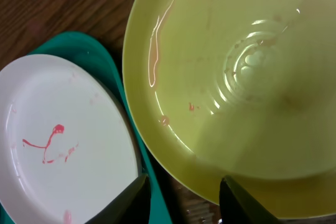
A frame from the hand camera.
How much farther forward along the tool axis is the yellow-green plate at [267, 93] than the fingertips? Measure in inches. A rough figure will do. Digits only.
2
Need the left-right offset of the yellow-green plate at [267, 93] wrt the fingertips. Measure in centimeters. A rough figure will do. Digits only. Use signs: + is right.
6
